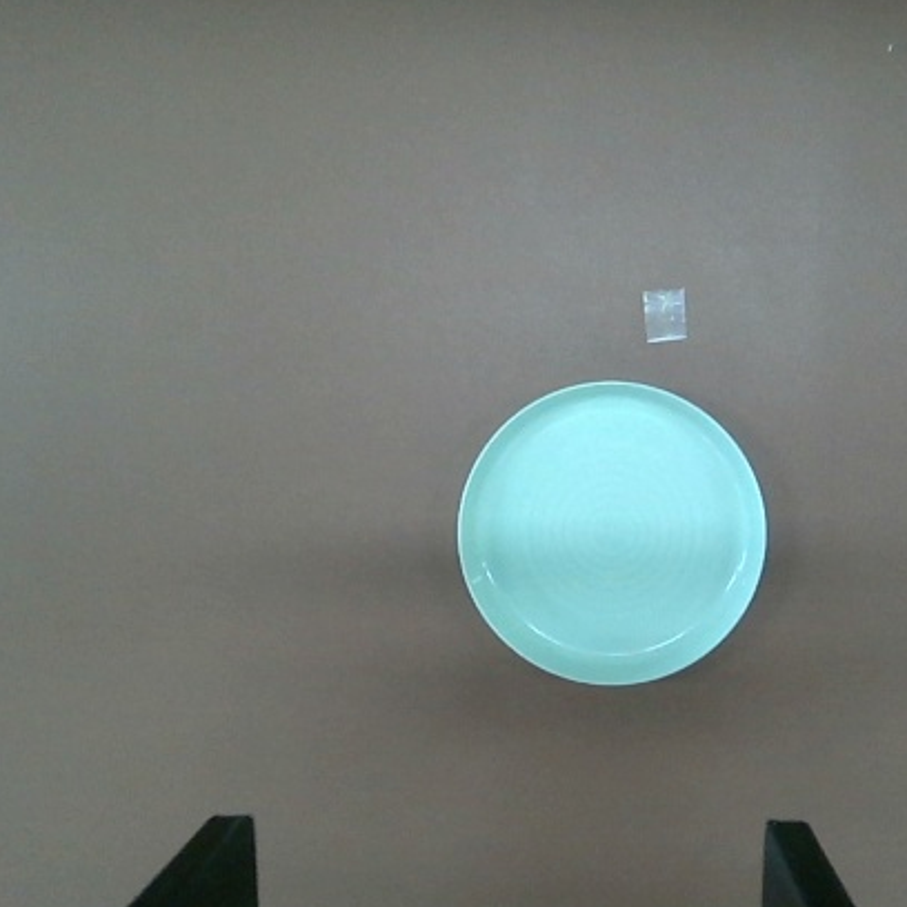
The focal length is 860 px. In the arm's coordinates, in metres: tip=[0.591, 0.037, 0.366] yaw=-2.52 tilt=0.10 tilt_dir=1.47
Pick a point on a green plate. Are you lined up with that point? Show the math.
Green plate: pixel (612, 525)
Going straight down, the gripper lands at: (590, 517)
Error right in the picture ≈ 0.014 m
Error up in the picture ≈ -0.005 m
Picture right, in the arm's axes = (cos(yaw), sin(yaw)) = (cos(-2.52), sin(-2.52)) = (-0.813, -0.582)
Picture up, in the arm's axes = (-sin(yaw), cos(yaw)) = (0.582, -0.813)
Move = error right × picture right + error up × picture up = 0.014 × (-0.813, -0.582) + (-0.005) × (0.582, -0.813) = (-0.014, -0.004) m
Target = tip + move = (0.591, 0.037) + (-0.014, -0.004) = (0.577, 0.033) m
Length of the move = √((-0.014)² + (-0.004)²) = 0.015 m
Lined up (within 0.02 m)? 0.015 < 0.02, so yes
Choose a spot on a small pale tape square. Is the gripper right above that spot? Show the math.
Small pale tape square: pixel (665, 321)
Going straight down, the gripper lands at: (590, 517)
Error right in the picture ≈ 0.047 m
Error up in the picture ≈ 0.117 m
Picture right, in the arm's axes = (cos(yaw), sin(yaw)) = (cos(-2.52), sin(-2.52)) = (-0.813, -0.582)
Picture up, in the arm's axes = (-sin(yaw), cos(yaw)) = (0.582, -0.813)
Move = error right × picture right + error up × picture up = 0.047 × (-0.813, -0.582) + 0.117 × (0.582, -0.813) = (0.030, -0.122) m
Target = tip + move = (0.591, 0.037) + (0.030, -0.122) = (0.621, -0.085) m
Length of the move = √(0.030² + (-0.122)²) = 0.126 m
Lined up (within 0.02 m)? 0.126 ≥ 0.02, so no
